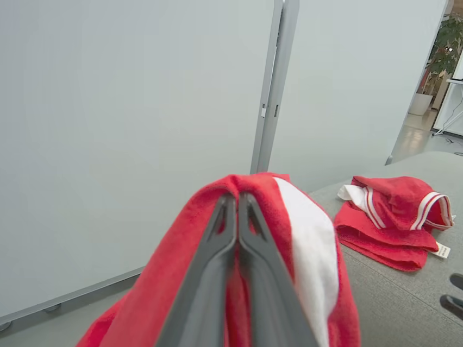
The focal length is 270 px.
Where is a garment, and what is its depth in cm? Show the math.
Location: (393, 209)
Edges: (372, 257), (411, 177)
Size in the image = √((411 - 372)² + (257 - 177)²) = 89 px
Real size ≈ 15.4 cm
Distance from the camera = focal length · real size / size in the image = 270 · 15.4 / 89 = 46.7 cm
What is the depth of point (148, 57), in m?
0.491
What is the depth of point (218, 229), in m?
0.085
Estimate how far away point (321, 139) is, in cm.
95.3
